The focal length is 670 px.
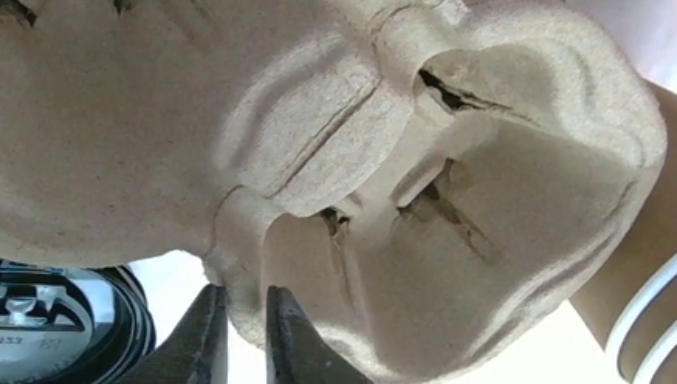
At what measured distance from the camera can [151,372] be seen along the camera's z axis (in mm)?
91

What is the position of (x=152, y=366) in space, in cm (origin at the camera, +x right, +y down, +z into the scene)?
(-2.7, 2.5, 9.4)

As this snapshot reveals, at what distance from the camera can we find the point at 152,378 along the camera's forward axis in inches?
3.53

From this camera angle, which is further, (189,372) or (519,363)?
(519,363)

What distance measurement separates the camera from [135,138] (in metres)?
0.137

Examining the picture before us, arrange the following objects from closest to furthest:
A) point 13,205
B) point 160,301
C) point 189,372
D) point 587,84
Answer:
1. point 189,372
2. point 13,205
3. point 587,84
4. point 160,301

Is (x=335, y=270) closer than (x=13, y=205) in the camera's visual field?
No

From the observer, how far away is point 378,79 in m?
0.132

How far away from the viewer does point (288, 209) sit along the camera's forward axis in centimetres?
13.9

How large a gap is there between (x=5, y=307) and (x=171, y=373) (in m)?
0.127

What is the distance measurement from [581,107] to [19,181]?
0.119 meters

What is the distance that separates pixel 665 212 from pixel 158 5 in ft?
0.483

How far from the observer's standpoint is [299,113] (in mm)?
131

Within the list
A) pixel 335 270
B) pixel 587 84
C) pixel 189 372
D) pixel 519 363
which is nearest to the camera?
pixel 189 372

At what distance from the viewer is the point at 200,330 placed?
11.2 cm

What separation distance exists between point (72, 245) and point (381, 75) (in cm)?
7.0

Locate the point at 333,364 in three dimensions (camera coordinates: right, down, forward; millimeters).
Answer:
(-1, 26, 100)

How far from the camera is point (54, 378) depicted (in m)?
0.229

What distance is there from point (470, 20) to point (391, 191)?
2.98 inches

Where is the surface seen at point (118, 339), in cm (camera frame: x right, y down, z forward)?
(-7.8, 5.3, 22.8)

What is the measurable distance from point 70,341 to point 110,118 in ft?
0.368

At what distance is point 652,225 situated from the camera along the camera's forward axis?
198mm
